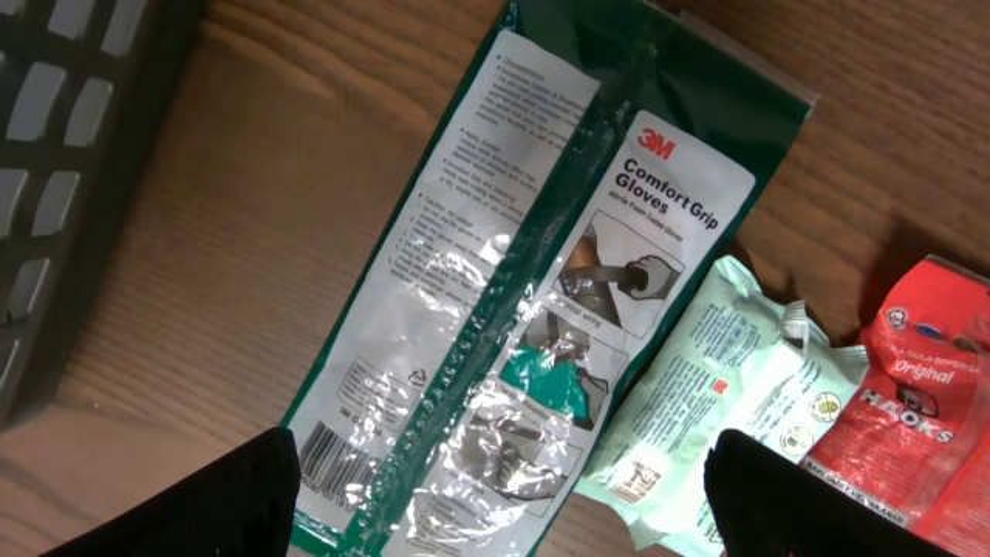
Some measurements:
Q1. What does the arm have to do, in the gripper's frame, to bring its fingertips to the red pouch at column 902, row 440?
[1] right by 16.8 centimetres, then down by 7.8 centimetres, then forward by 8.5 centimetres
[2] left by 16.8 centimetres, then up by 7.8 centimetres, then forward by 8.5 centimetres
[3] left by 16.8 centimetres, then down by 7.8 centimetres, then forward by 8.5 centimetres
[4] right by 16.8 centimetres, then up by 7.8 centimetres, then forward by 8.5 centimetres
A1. 1

